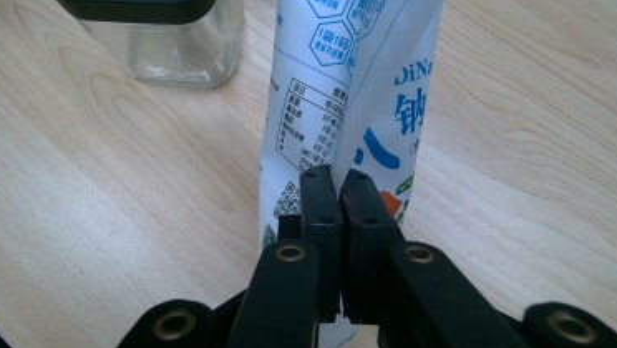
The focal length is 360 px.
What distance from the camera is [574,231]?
0.214 metres

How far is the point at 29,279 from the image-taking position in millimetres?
196

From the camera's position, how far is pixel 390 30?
8.9 centimetres

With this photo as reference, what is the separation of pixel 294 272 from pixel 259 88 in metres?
0.178

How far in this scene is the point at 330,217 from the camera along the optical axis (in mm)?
83

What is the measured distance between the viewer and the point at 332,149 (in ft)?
0.396

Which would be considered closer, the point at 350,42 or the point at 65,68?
the point at 350,42

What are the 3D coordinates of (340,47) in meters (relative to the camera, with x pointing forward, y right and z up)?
(0.104, 0.009, 0.036)

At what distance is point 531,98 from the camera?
0.761ft

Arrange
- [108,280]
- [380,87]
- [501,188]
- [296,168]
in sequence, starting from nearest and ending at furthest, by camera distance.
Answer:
[380,87] → [296,168] → [108,280] → [501,188]

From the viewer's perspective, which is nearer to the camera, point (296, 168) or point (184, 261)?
point (296, 168)

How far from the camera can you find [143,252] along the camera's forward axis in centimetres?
20.2

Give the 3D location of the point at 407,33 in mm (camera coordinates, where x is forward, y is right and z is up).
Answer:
(88, 24, 34)

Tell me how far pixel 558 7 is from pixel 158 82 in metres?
0.268

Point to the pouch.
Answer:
(350, 85)

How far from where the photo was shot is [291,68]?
114 millimetres

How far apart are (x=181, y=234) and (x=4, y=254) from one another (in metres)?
0.101

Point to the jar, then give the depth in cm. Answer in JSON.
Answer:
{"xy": [163, 30], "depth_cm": 16.7}

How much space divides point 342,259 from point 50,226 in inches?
7.77
